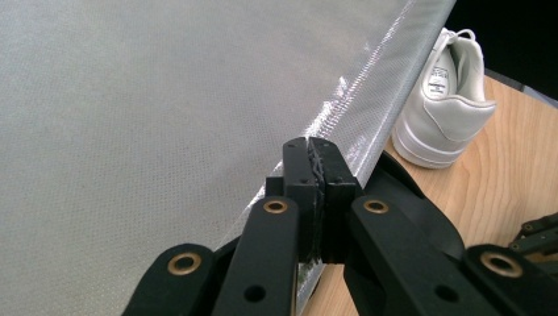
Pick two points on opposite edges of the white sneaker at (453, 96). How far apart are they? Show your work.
Real size ≈ 14.5 cm
Edge pixels: (420, 164), (479, 47)
Size in the image = √((479 − 420)² + (164 − 47)²) = 131 px
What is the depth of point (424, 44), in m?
0.159
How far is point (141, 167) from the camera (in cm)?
11.4
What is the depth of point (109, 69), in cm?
13.6
